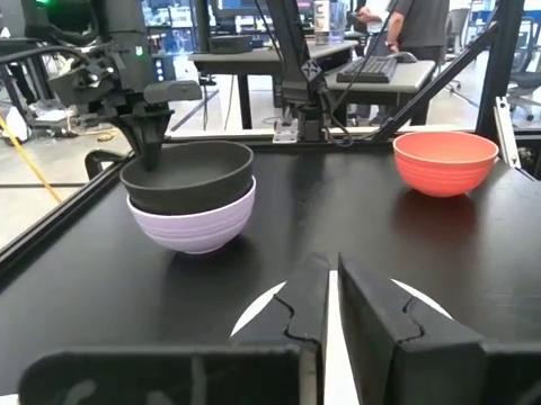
Which is closer to where the photo was taken from, point [225, 135] or point [387, 151]?
Point [387, 151].

Let me know the depth of point [24, 205]. I need it in centimeters. A rough figure will do.
About 256 centimetres.

What's the depth to point [159, 303] in centimeters? A rough figure will do.
About 39 centimetres.

Point [402, 173] is how far from the camera in centimeters? A rough figure will do.
About 53 centimetres.

Give the depth of point [454, 70] relative to the camera. I need it in centimeters. A rough figure will do.
About 67 centimetres.

